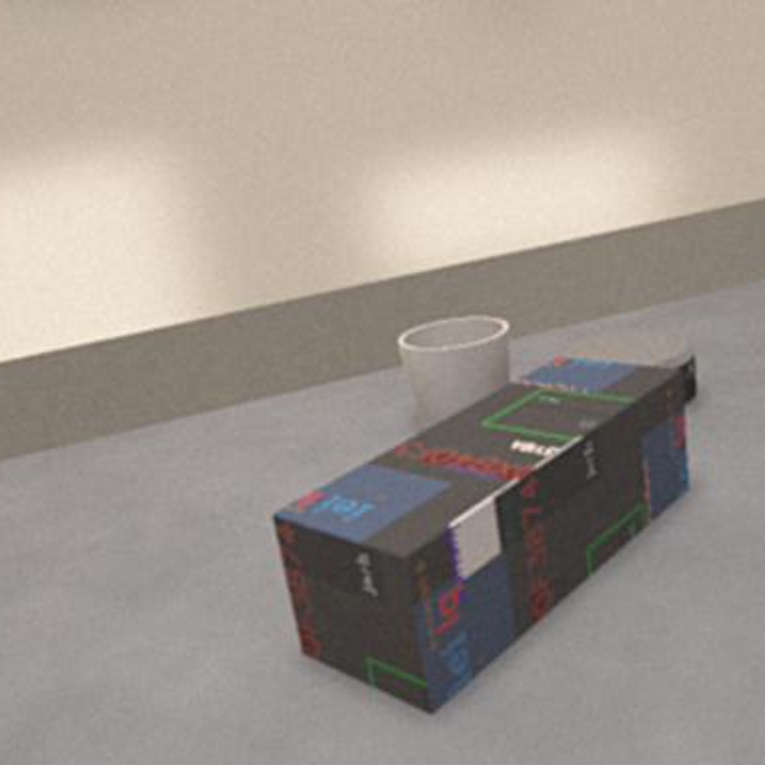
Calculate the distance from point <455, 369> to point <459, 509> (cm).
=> 22.2 cm
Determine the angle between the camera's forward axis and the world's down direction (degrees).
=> 73°
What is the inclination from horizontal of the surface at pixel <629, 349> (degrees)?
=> 0°
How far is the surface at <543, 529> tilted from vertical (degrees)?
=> 0°
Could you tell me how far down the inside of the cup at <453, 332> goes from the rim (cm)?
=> 5.7 cm
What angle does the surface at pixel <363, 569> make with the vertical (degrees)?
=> 0°
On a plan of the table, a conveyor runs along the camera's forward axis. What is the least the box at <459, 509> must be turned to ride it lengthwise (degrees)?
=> 47°
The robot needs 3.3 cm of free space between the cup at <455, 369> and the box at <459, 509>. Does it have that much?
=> Yes
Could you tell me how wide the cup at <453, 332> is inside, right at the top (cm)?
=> 6.4 cm
